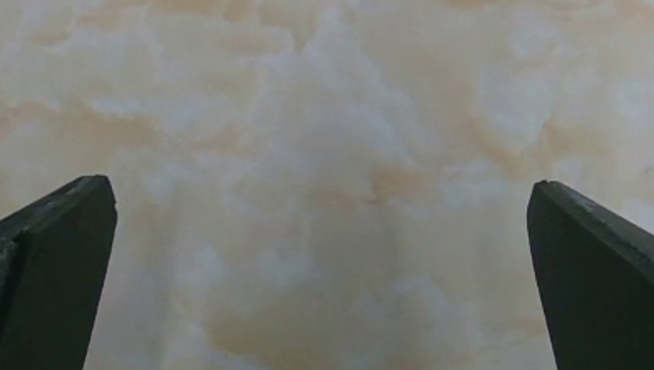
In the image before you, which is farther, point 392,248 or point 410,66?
point 410,66

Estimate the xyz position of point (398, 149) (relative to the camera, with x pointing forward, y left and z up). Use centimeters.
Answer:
(22.4, -2.2, 1.1)

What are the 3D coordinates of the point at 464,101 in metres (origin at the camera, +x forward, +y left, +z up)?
(0.229, -0.043, 0.027)

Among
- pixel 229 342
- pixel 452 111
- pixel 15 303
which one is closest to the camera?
pixel 15 303

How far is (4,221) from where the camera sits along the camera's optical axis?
0.384 ft

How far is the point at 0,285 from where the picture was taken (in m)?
0.100

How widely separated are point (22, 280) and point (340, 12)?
16.2 cm

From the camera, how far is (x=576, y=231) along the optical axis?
124 mm

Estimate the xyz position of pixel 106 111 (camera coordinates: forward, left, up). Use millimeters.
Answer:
(234, 72, 24)

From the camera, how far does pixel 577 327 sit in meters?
0.124

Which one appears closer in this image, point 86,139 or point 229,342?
point 229,342

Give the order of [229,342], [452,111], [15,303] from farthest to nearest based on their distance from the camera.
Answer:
[452,111], [229,342], [15,303]

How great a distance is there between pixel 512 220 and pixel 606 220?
9.2cm

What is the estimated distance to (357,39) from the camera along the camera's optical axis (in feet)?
0.782

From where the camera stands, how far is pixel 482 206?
216mm

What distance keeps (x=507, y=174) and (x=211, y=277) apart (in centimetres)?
9.3

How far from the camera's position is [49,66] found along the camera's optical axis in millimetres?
241

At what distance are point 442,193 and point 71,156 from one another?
117 mm

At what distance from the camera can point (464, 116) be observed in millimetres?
227

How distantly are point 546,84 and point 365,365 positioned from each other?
0.103m

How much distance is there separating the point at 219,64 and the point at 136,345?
9.2 cm

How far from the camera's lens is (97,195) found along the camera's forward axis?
141 millimetres

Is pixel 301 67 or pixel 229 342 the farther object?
pixel 301 67
